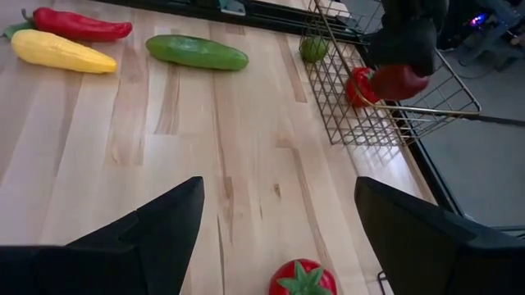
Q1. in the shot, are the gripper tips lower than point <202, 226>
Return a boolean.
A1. False.

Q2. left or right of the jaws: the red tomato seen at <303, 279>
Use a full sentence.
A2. To reach the red tomato seen at <303, 279>, the hand has to go right.

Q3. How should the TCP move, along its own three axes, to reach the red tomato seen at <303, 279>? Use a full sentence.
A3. Move 2.9 centimeters to the right, 15.0 centimeters down and 9.4 centimeters forward.

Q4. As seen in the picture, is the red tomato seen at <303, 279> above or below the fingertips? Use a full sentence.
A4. In the picture, the red tomato seen at <303, 279> is below the fingertips.

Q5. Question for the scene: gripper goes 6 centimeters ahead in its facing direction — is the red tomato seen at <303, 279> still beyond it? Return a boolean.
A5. True

